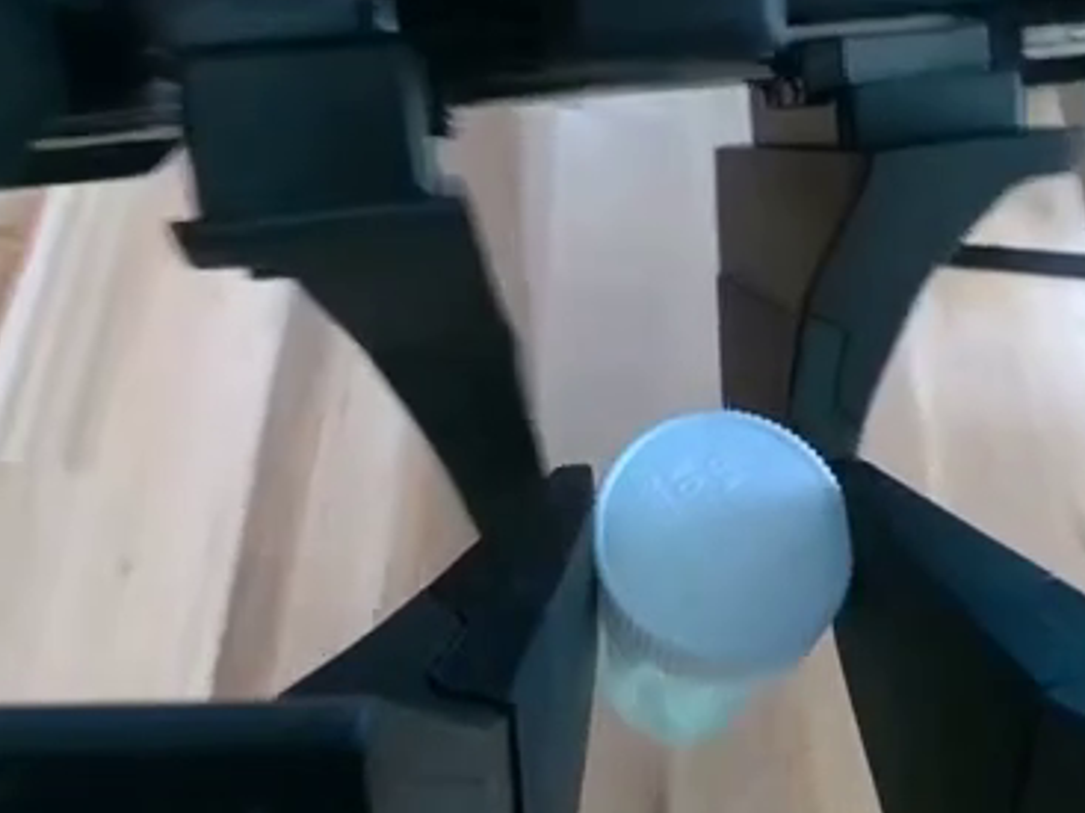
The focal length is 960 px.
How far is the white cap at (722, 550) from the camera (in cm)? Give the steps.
Physical span ≈ 2.6 cm
Opposite edges: (722, 412), (722, 675)
Apparent span = 675 - 412 = 263 px
Distance = focal length × physical span / apparent span = 960 × 2.6 / 263 = 9.5 cm
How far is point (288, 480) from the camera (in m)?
0.30
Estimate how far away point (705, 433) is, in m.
0.10
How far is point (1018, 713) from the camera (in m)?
0.06
